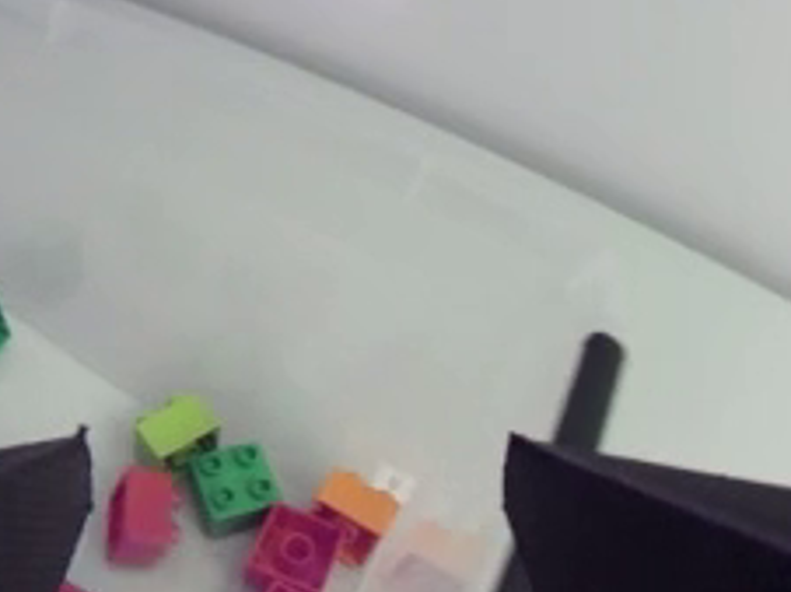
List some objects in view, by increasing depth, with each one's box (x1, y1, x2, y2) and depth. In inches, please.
1. red toy brick: [108, 466, 178, 567], 11.8 in
2. orange toy brick: [315, 469, 399, 567], 12.1 in
3. green toy brick: [189, 445, 280, 536], 12.5 in
4. lime green toy brick: [136, 392, 220, 469], 12.6 in

